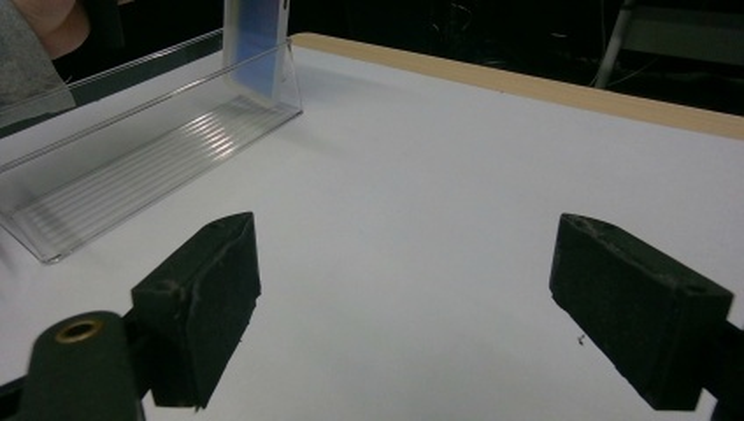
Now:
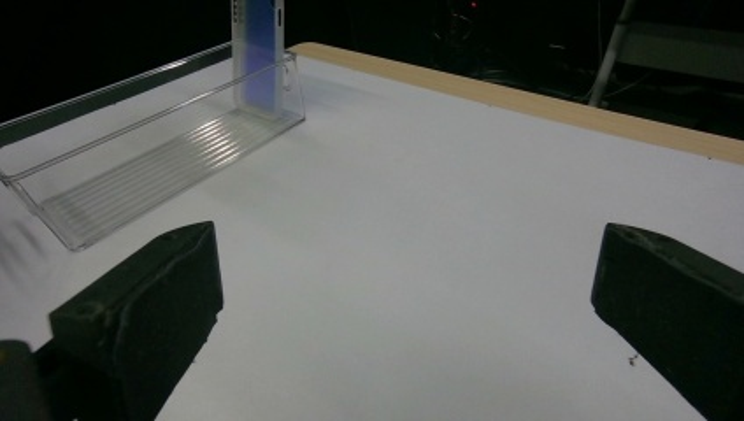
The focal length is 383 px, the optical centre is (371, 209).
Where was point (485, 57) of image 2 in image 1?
[484, 47]
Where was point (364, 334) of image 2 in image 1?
[380, 355]
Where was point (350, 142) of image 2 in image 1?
[354, 135]
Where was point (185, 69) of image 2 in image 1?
[174, 60]
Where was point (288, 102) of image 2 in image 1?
[284, 94]
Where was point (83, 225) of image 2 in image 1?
[59, 233]
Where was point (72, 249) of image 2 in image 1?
[45, 262]
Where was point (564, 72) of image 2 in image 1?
[566, 61]
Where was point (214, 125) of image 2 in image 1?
[208, 119]
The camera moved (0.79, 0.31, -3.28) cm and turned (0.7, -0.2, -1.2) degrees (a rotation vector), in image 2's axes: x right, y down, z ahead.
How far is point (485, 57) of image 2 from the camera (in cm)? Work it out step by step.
In image 1: (484, 47)
Lens distortion: small
Without the rotation = (484, 47) rotated by (-0.7, 0.2, 1.2) degrees = (488, 55)
Disparity in x = 488 - 485 = 3 px, too small to triangulate
Depth by eye ≈ 187.3 cm
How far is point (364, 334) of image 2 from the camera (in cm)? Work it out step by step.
In image 1: (380, 355)
Lens distortion: small
Without the rotation = (380, 355) rotated by (-0.7, 0.2, 1.2) degrees = (378, 361)
Disparity in y = 361 - 334 = 27 px
Pixels from centre = 361 - 209 = 152 px
Depth = (focal length · move down - pixels from centre · move ahead) / disparity = (383 · 0.31 - 152 · (-3.28)) / 27 = (118.73 - (-498.56)) / 27 = 617.29 / 27 = 22.9 cm
